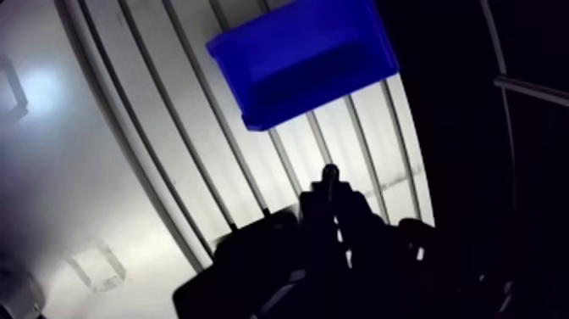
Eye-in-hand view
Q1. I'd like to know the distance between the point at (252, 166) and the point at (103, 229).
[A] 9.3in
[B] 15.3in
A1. A

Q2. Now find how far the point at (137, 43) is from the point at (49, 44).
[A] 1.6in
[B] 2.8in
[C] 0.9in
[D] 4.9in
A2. D

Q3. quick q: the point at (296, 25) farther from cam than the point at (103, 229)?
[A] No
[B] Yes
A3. A

